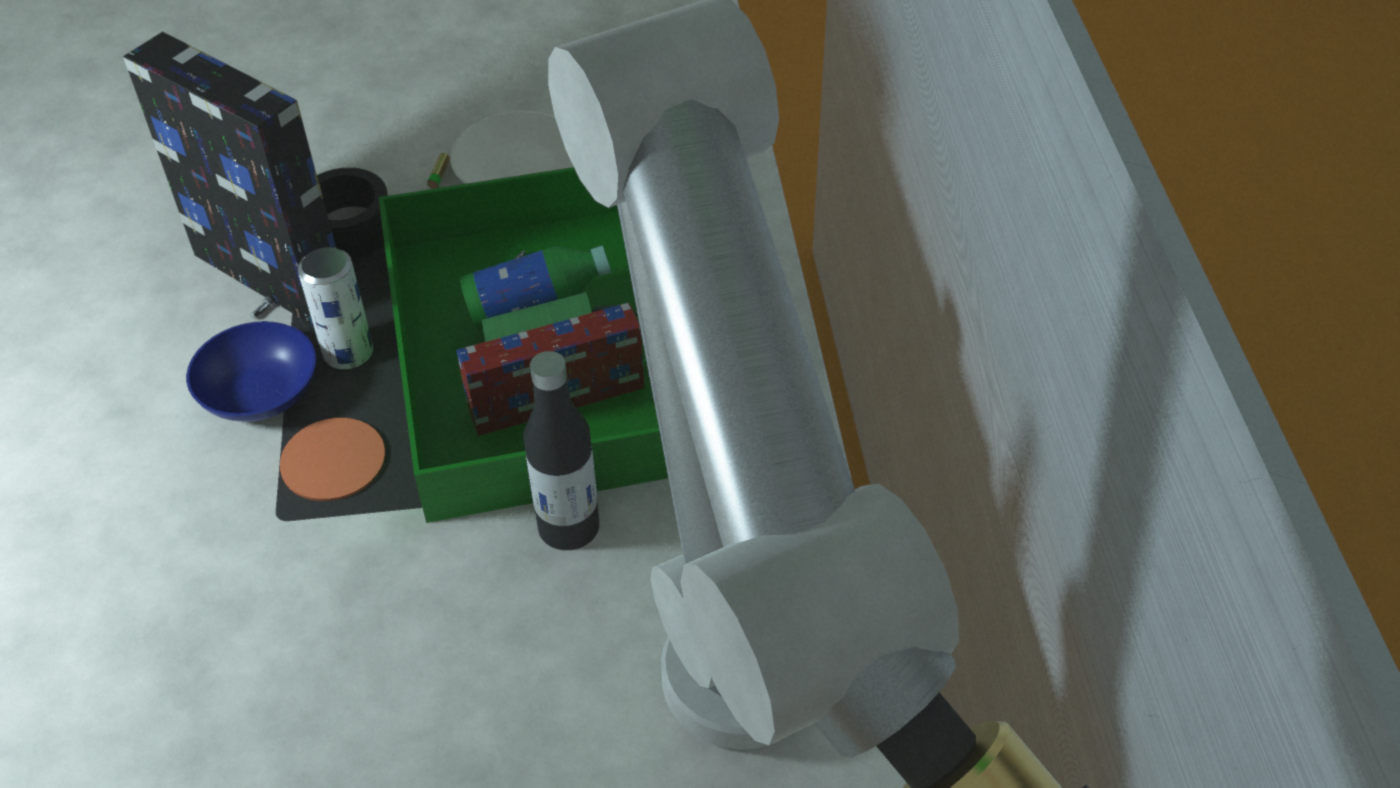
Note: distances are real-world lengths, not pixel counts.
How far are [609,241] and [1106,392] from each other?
703mm

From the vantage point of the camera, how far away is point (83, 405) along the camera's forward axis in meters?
1.588

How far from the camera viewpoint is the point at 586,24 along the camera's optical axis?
2018 millimetres

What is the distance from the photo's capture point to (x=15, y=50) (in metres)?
1.997

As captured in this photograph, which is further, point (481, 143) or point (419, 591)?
point (481, 143)

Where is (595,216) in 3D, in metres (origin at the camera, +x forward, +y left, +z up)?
(1.765, 0.121, 0.205)

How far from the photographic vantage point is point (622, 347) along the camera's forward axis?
60.27 inches

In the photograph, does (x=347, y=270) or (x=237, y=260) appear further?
(x=237, y=260)

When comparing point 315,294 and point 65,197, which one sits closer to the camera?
point 315,294

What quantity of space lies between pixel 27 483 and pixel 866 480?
121.0 centimetres

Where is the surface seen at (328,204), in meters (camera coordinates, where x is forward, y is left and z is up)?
(1.770, 0.430, 0.219)

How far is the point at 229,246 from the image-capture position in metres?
1.660

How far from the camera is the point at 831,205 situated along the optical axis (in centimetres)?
239.7

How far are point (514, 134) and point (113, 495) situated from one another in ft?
2.122

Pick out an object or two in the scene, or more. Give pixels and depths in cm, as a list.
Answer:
- box (233,167): 153.4 cm
- bowl (251,371): 161.0 cm

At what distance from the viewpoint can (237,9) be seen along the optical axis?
2.051m

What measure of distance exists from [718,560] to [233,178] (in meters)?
0.926

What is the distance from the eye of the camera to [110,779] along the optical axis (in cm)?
130.7
